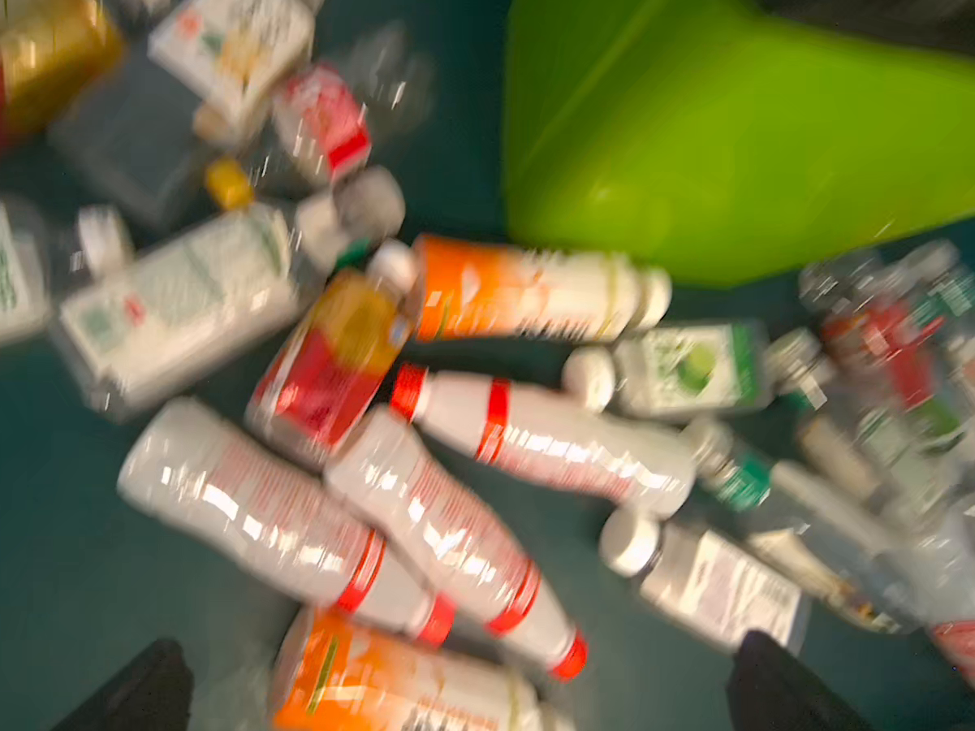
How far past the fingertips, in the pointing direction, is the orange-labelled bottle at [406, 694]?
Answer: Roughly 13 centimeters ahead of the tips.
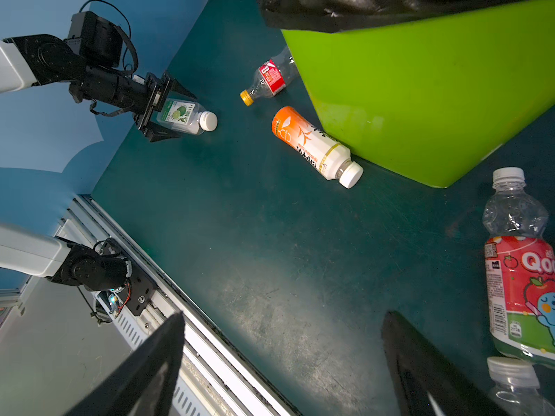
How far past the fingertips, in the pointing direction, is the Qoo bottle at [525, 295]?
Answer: Roughly 12 centimeters ahead of the tips.
